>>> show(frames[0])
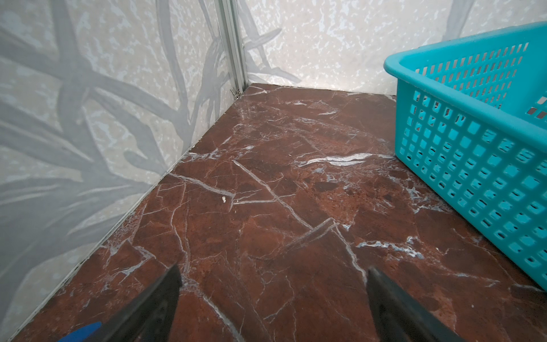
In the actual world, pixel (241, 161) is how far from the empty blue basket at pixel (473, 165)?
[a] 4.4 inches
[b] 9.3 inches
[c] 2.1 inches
[b]

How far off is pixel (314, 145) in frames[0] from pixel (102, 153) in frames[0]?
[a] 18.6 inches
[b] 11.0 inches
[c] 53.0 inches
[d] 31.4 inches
[b]

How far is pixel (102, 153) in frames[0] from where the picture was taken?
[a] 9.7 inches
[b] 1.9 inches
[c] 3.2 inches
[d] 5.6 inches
[a]

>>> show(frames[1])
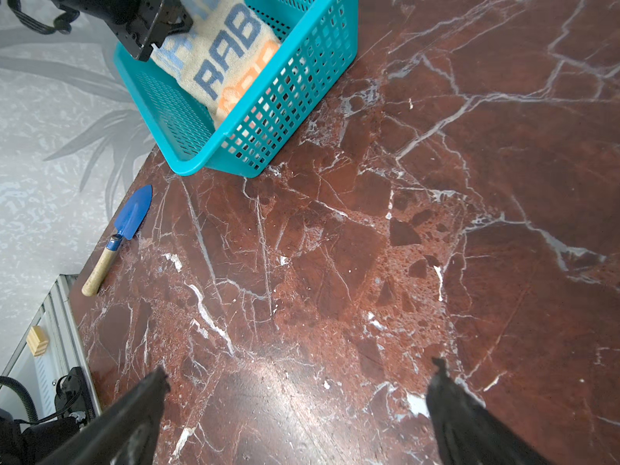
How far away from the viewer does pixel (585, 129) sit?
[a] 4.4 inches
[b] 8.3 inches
[b]

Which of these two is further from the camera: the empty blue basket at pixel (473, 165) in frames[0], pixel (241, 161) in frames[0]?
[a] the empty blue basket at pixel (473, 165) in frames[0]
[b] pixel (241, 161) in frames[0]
[b]

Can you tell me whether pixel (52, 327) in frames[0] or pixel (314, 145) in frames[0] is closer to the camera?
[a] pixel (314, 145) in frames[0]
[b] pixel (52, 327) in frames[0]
[b]

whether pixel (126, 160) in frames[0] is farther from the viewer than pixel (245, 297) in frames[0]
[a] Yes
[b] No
[a]

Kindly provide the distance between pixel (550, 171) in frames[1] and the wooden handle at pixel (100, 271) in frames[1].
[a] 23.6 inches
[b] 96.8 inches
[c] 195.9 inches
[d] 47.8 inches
[a]

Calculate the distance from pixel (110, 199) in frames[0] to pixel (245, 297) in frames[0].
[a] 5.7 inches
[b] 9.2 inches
[b]

